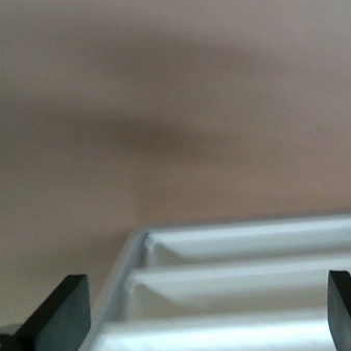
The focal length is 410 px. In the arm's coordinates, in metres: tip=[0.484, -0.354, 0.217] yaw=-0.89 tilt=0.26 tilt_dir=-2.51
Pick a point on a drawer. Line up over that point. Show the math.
Drawer: pixel (297, 345)
Where the gripper would land: (227, 113)
Error right in the image ≈ 0.047 m
Error up in the image ≈ -0.106 m
Image right, in the arm's axes = (cos(yaw), sin(yaw)) = (cos(-0.89), sin(-0.89)) = (0.629, -0.777)
Image up, in the arm's axes = (-sin(yaw), cos(yaw)) = (0.777, 0.629)
Move = error right × image right + error up × image up = 0.047 × (0.629, -0.777) + (-0.106) × (0.777, 0.629) = (-0.053, -0.103) m
Goal = tip + move = (0.484, -0.354) + (-0.053, -0.103) = (0.431, -0.457) m
Length of the move = √((-0.053)² + (-0.103)²) = 0.116 m
Lined up to begin with (within 0.02 m)? 0.116 ≥ 0.02, so no
